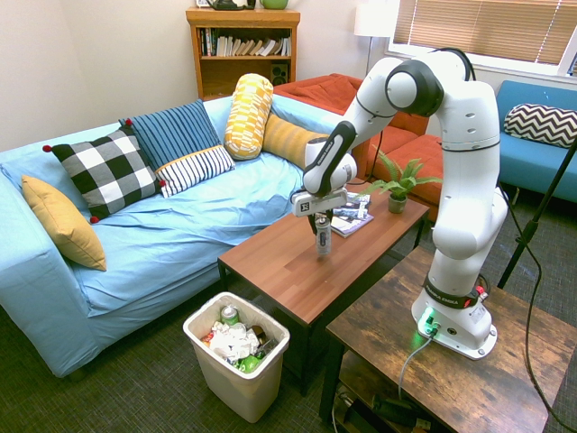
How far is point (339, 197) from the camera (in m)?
1.222
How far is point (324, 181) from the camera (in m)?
0.989
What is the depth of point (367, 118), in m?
0.866
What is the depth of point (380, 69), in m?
0.797
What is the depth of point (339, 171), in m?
1.028
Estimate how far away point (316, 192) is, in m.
1.017
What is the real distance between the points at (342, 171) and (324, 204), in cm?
20.4
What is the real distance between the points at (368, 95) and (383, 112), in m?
0.054
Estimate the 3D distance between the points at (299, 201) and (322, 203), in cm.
8.5
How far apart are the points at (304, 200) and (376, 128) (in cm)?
37.7
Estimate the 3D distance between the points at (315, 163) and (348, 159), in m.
0.126
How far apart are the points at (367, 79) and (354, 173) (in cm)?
30.3
